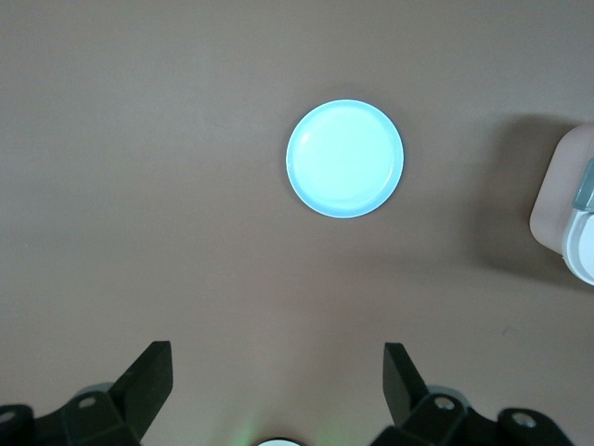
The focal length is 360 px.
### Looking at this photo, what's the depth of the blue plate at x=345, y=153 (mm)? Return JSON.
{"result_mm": 586}

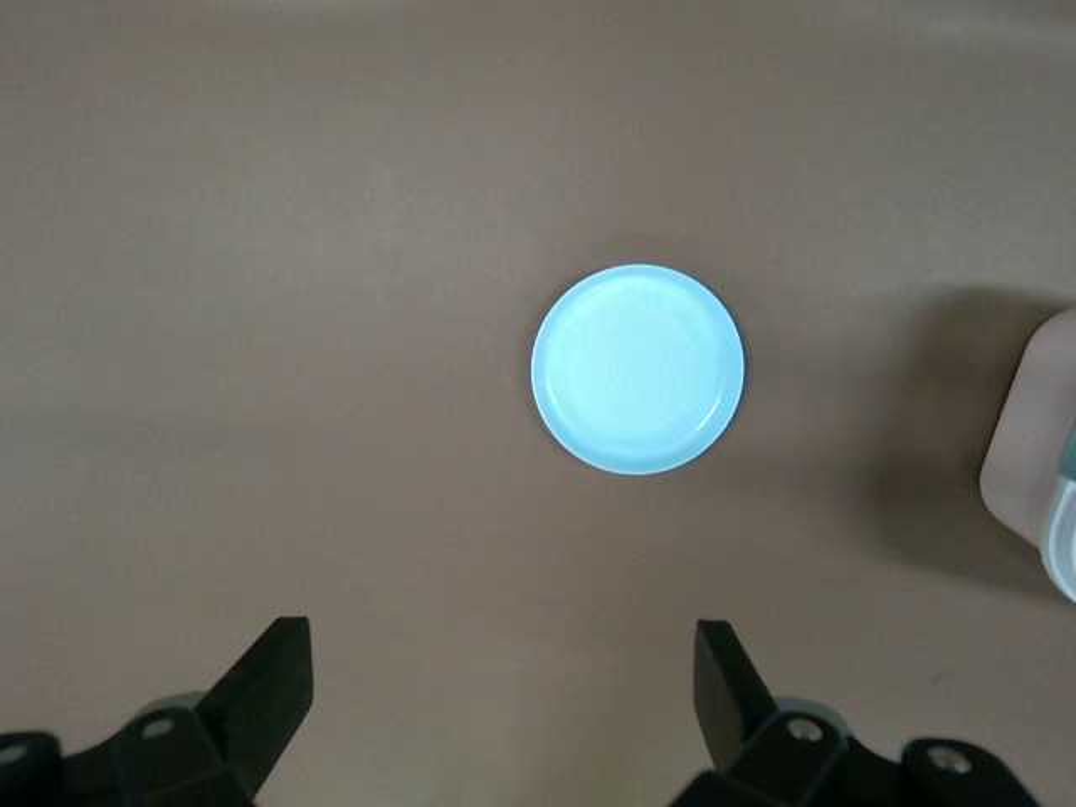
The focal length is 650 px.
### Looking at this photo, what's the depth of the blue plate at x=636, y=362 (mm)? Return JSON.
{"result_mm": 589}

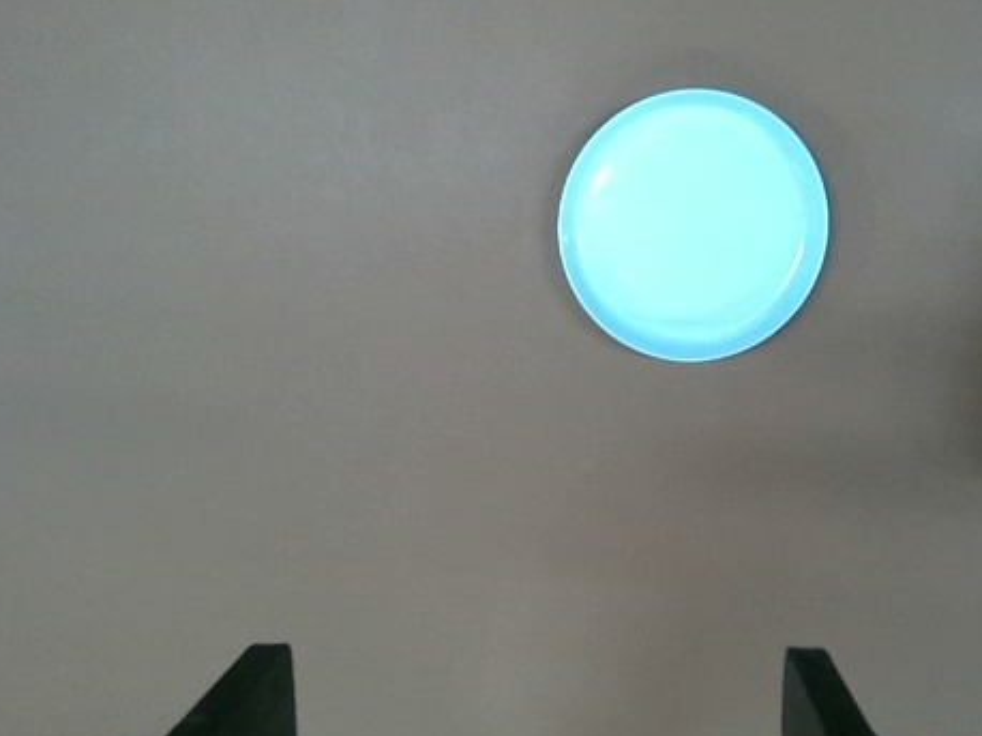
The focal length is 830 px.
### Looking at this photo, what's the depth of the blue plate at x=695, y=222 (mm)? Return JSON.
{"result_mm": 588}

